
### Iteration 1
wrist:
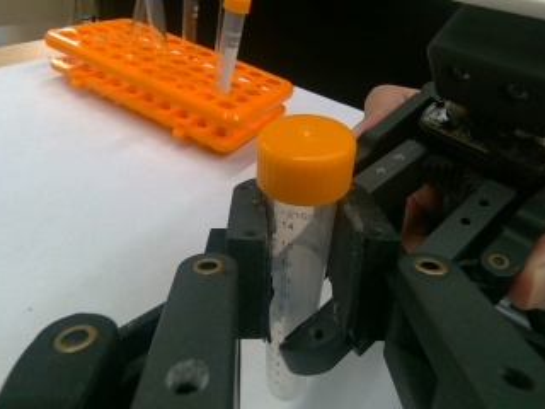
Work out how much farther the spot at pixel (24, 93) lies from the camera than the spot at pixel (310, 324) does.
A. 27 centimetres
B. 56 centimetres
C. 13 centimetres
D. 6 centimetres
A.
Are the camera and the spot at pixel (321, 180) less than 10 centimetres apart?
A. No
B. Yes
B.
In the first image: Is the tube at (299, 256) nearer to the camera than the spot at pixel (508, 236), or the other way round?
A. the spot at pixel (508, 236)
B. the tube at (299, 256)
B.

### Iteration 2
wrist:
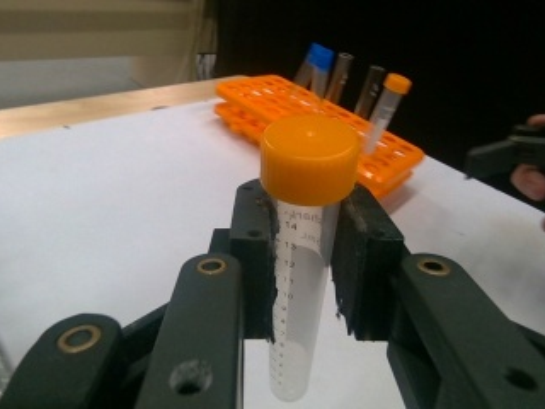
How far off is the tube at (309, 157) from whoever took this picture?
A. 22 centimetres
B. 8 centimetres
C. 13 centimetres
B.
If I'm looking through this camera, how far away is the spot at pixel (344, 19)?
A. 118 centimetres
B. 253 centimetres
A.
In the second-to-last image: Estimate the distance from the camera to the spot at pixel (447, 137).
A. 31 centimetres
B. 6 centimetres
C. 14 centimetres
C.

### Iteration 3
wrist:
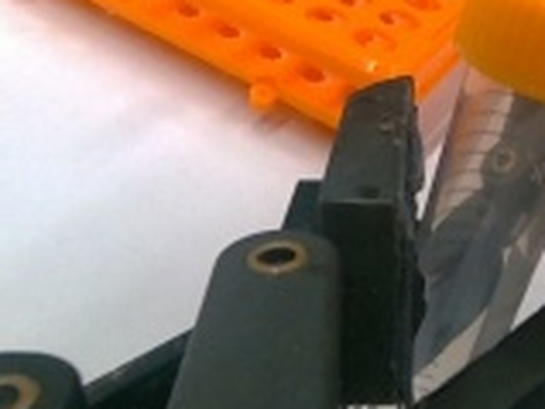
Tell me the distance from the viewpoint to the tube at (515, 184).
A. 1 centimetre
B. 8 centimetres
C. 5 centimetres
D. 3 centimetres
B.
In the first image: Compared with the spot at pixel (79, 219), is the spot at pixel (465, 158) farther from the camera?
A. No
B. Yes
A.

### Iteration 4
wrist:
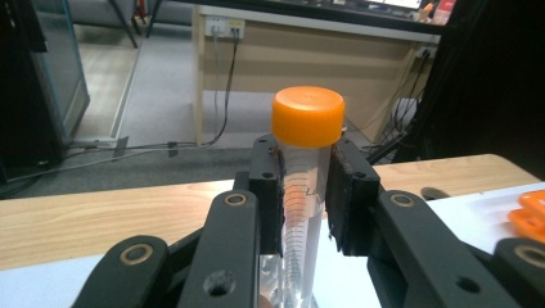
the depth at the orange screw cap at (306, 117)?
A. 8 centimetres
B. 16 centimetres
A.
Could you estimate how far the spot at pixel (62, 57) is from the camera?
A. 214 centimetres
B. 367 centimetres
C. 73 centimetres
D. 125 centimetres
D.
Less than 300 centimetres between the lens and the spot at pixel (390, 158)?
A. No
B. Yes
B.
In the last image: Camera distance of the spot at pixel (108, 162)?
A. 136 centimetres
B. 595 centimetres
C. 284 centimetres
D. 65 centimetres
A.
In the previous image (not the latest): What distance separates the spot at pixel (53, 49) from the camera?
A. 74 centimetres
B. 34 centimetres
B.
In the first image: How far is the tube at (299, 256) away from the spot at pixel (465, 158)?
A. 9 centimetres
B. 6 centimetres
A.
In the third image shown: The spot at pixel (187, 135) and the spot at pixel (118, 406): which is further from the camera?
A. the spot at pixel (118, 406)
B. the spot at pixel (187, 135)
B.
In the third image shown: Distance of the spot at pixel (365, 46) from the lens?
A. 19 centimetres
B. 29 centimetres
B.
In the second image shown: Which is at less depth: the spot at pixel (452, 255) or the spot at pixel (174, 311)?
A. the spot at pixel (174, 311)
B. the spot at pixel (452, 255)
A.
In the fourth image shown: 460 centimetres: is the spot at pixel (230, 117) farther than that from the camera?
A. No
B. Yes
A.
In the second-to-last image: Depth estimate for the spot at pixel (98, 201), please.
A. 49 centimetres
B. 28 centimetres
B.
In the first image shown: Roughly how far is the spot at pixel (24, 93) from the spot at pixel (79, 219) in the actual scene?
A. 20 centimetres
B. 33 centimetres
A.
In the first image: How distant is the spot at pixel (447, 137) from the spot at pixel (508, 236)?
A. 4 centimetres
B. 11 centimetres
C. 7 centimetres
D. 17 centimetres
A.
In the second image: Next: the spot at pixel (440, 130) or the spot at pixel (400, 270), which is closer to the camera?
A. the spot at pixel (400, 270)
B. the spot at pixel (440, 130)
A.
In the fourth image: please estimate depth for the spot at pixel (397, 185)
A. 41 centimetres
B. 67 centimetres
A.
